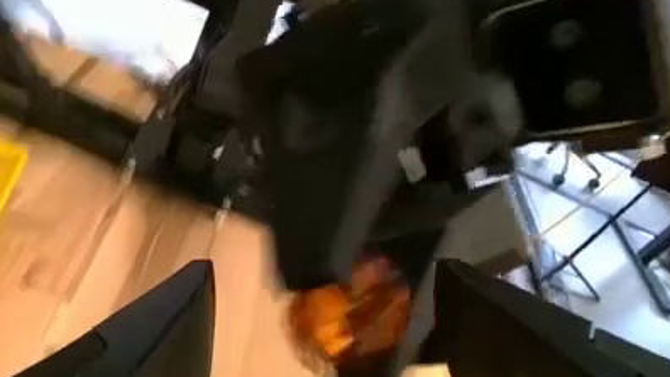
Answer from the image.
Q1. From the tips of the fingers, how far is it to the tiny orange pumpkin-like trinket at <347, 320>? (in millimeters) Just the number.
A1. 8

